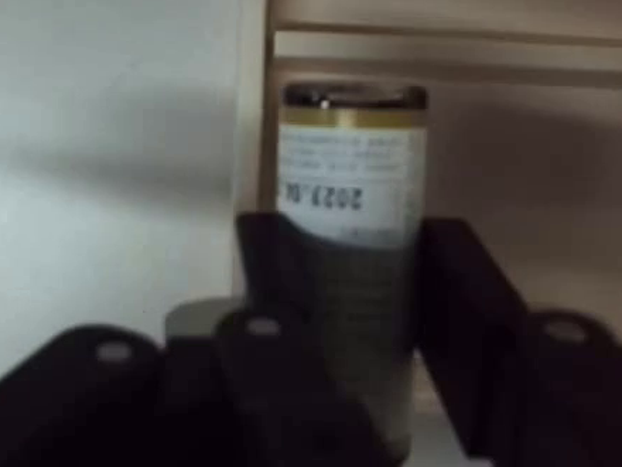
the surface at (24, 92) depth from viewpoint	27.6 cm.
depth to the surface at (464, 404)	14.9 cm.
depth reading for the surface at (108, 105)	27.9 cm.
which farther the surface at (103, 87) or the surface at (453, 343)	The surface at (103, 87).
point-to-point distance the surface at (519, 195)–the surface at (24, 92)	13.8 cm.
the surface at (19, 105) z-depth	27.6 cm.
